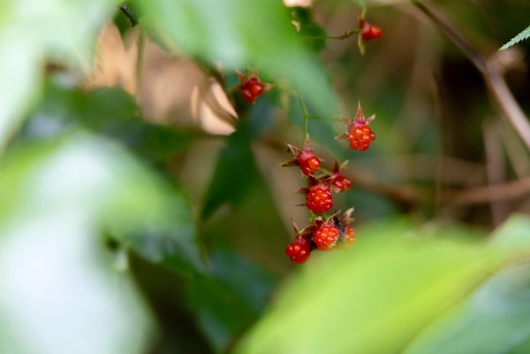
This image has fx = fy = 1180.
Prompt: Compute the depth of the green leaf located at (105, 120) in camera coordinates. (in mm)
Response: 470

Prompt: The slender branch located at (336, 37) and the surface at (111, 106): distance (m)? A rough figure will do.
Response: 0.10

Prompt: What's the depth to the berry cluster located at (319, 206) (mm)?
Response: 415

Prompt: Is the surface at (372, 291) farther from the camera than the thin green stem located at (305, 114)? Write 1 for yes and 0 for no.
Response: 0

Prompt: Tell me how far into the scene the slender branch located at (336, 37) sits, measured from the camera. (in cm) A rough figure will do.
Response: 44

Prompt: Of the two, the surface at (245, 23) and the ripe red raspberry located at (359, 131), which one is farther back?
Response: ripe red raspberry located at (359, 131)

